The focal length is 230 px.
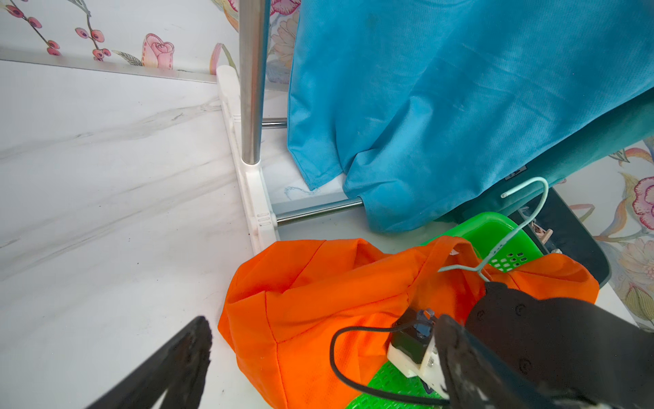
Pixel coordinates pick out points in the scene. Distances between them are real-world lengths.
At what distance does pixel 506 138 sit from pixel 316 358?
297 mm

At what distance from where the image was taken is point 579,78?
21.5cm

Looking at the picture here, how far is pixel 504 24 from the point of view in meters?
0.230

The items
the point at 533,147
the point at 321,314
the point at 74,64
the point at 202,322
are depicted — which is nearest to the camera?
the point at 202,322

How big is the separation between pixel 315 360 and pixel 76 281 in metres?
0.257

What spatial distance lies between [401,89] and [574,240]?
496 millimetres

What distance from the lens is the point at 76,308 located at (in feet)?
0.736

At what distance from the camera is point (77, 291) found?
0.230 m

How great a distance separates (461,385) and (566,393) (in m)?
0.065

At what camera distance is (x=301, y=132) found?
0.348 m

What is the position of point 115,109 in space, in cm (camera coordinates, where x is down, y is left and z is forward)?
(-12.2, 30.1, 33.0)

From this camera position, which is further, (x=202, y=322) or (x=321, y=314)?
(x=321, y=314)

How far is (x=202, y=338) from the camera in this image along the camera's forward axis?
0.090 meters

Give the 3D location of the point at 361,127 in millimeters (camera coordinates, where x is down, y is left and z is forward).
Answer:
(-101, -56, 343)

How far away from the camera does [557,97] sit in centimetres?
23.1

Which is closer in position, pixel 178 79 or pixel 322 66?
pixel 322 66

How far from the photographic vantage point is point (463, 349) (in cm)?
7.8

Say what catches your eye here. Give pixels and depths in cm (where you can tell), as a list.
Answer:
- pale wire hanger [506,239]
- orange t-shirt [319,283]: 18.5 cm
